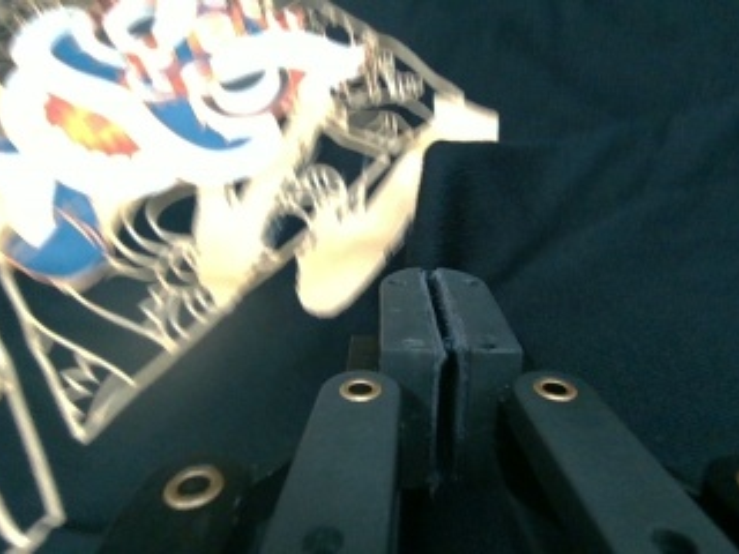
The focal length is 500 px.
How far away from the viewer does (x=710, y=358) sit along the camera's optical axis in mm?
111

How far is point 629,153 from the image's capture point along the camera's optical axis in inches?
5.29

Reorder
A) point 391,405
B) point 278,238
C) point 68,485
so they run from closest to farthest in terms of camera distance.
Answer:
point 391,405 → point 68,485 → point 278,238

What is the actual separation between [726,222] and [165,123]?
0.15m

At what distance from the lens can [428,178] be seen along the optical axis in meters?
0.12

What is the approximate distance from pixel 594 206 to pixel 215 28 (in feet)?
0.40

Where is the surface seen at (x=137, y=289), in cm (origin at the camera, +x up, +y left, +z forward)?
(-0.3, 5.2, 11.4)

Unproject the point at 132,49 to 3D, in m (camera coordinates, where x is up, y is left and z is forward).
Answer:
(0.067, 0.070, 0.149)

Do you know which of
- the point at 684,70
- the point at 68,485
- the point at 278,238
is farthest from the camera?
the point at 684,70

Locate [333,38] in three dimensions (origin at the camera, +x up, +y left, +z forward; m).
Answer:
(0.072, 0.011, 0.152)

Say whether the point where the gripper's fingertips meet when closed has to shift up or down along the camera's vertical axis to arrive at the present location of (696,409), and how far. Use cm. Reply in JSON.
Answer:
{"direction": "down", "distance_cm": 2.2}

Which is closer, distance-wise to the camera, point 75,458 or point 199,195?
point 75,458

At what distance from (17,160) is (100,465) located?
0.273 ft

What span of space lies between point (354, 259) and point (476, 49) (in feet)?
0.26

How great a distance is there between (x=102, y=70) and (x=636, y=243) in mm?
153

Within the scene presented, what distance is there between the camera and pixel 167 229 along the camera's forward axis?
121 mm

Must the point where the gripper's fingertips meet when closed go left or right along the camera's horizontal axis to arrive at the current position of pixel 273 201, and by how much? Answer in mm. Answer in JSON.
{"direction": "left", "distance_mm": 36}

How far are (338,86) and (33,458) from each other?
11.4cm

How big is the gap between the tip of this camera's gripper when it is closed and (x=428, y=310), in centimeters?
3.0

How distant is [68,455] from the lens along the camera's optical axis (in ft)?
0.32

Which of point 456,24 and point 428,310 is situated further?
point 456,24

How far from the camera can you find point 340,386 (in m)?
0.07

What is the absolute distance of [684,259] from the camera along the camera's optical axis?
0.12m

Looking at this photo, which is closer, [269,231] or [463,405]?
[463,405]

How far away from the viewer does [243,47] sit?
0.492ft

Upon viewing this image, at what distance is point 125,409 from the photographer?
10.3 cm

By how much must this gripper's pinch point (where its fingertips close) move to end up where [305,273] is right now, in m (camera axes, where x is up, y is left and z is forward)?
(0.007, 0.027, 0.004)
